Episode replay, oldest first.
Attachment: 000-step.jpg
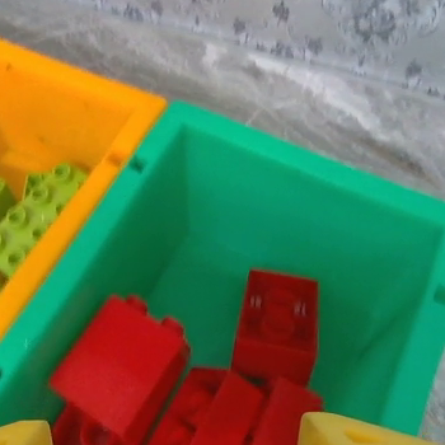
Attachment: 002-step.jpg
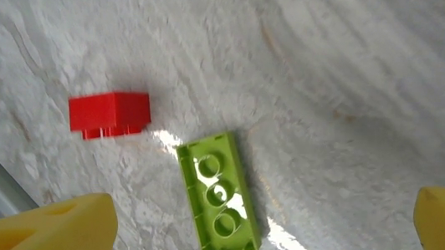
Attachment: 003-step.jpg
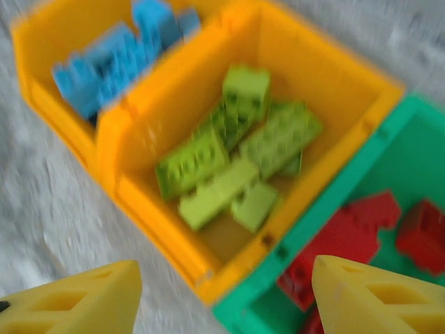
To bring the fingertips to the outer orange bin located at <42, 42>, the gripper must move one hundred forty-five millimetres to the left, seventy-one millimetres up and one hundred sixty-eight millimetres forward.
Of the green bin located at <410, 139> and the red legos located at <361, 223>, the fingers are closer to the red legos.
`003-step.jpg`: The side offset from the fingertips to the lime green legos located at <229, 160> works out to four millimetres to the right.
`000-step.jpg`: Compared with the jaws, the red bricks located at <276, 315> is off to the right.
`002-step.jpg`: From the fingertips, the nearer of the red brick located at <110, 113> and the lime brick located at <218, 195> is the lime brick.
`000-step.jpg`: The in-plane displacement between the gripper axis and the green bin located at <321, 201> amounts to fifty-six millimetres to the right and ten millimetres up.
